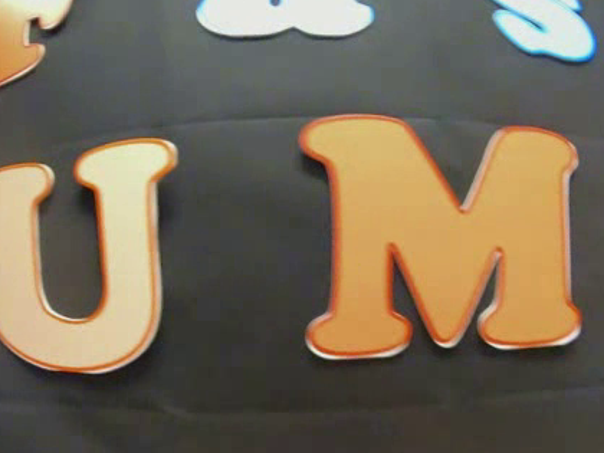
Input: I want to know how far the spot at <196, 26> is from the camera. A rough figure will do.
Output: About 0.62m
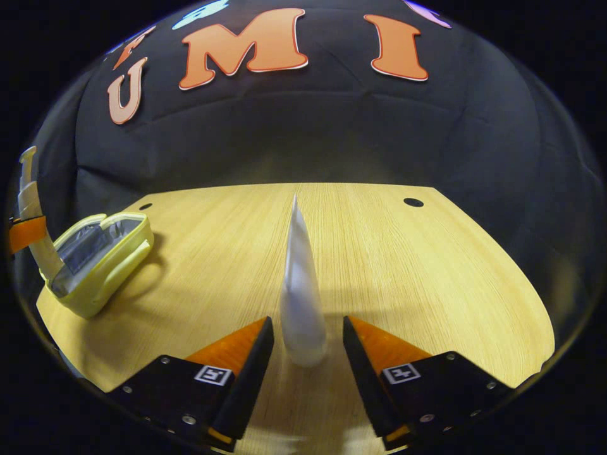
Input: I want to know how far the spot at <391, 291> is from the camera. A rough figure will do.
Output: About 0.23m
